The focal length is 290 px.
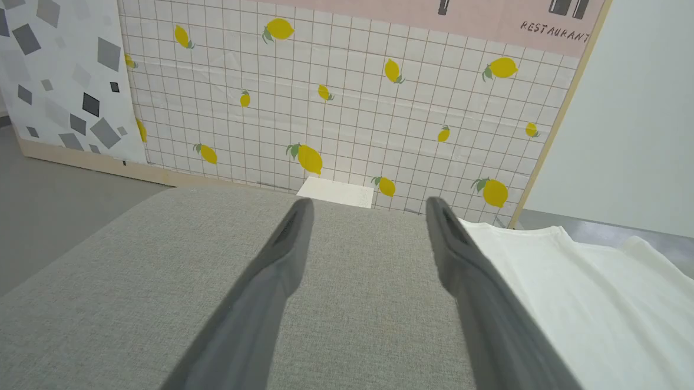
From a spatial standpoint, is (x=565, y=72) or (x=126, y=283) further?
(x=565, y=72)

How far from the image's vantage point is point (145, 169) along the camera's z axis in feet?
3.494

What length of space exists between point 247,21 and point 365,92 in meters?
0.370

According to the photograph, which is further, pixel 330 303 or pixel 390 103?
pixel 390 103

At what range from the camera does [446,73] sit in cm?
76.0

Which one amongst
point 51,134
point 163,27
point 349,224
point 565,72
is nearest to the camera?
point 349,224

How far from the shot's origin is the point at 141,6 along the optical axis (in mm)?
781

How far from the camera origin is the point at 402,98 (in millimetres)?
807

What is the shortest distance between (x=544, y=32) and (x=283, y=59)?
683mm

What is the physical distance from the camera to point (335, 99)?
2.745 feet

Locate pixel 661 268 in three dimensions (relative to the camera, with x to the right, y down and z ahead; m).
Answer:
(0.425, 0.101, 0.358)

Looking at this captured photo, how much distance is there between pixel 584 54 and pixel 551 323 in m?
0.763

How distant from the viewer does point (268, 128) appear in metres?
0.912

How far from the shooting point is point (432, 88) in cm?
78.3

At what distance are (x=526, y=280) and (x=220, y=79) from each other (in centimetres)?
90.6

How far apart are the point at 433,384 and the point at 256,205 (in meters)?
0.292

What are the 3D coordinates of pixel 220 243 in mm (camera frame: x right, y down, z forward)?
(-135, 51, 313)

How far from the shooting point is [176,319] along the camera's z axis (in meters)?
0.227

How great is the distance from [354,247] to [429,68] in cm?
62.3

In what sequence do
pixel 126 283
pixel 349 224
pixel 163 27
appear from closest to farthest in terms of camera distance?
pixel 126 283, pixel 349 224, pixel 163 27

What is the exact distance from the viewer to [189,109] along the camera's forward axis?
0.918 m

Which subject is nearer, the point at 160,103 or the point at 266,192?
the point at 266,192

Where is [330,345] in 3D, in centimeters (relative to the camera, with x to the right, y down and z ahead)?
(-1.2, 11.4, 22.1)
